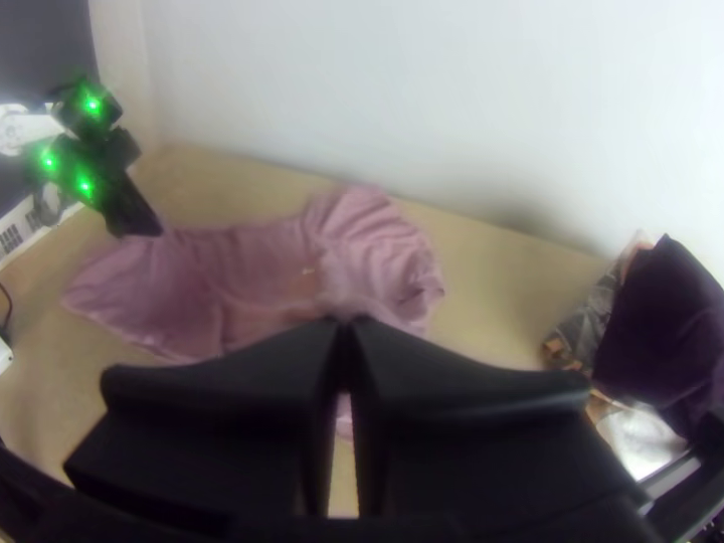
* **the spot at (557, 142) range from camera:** 53 cm
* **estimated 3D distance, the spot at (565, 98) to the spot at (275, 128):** 68 cm
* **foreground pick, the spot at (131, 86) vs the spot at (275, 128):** The spot at (275, 128)
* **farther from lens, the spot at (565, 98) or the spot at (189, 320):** The spot at (565, 98)
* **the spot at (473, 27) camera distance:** 47 cm
